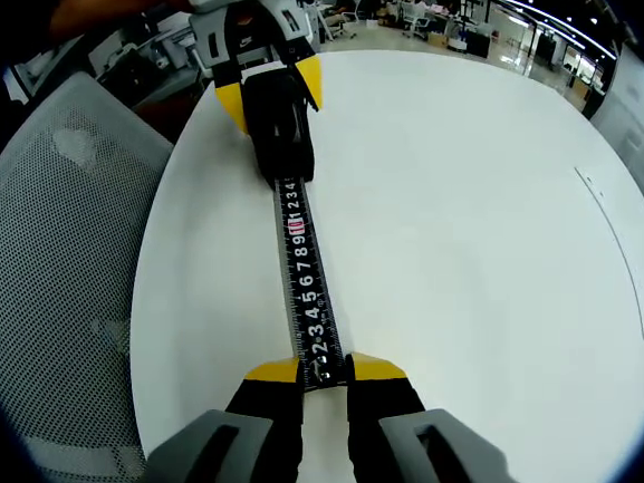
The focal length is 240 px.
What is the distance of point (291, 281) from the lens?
142 mm

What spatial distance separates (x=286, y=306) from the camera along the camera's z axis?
144 mm

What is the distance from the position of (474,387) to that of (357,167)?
19.4 centimetres

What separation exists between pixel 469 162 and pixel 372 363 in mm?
213

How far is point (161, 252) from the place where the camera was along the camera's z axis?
6.88 inches

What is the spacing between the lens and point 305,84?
0.164 meters

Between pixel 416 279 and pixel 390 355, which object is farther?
pixel 416 279

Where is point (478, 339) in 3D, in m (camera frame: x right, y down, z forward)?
(0.101, 0.063, 0.119)

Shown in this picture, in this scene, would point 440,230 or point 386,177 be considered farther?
point 386,177

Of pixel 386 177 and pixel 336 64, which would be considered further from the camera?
pixel 336 64

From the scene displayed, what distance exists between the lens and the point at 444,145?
21.2 cm

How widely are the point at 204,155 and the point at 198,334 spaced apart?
19.8cm

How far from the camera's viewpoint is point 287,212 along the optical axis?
16.6 centimetres

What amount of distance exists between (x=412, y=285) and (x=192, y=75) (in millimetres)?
1113

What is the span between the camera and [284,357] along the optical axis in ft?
0.420

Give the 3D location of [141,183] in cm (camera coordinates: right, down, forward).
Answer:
(-22.4, -7.4, 22.5)

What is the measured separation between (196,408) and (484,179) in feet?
1.000

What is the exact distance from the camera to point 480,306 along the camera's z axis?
13.0 centimetres

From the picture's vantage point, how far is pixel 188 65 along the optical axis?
0.806m

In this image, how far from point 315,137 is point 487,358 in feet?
0.803

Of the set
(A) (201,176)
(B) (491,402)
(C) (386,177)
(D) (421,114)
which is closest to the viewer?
(B) (491,402)

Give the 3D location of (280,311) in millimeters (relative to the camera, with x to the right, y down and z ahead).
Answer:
(-26, 44, 143)

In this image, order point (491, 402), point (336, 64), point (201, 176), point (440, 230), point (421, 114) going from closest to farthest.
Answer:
1. point (491, 402)
2. point (440, 230)
3. point (201, 176)
4. point (421, 114)
5. point (336, 64)
